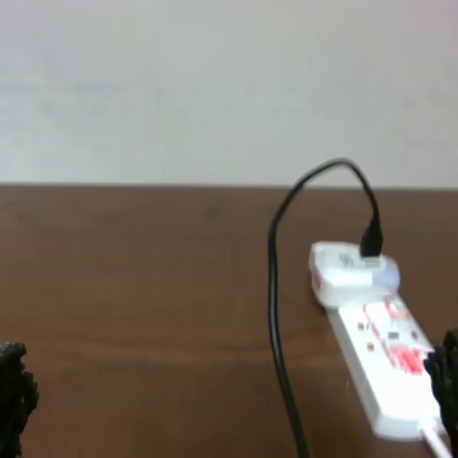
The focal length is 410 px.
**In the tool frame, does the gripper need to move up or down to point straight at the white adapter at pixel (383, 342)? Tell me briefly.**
The gripper should go down.

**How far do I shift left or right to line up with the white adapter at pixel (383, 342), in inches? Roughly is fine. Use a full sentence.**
The left-right offset of the white adapter at pixel (383, 342) with respect to the end effector is 5 in to the right.

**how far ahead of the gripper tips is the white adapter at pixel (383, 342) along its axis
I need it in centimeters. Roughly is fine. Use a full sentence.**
Only counting the approach direction, the white adapter at pixel (383, 342) is forward of the fingertip plane by 18 cm.

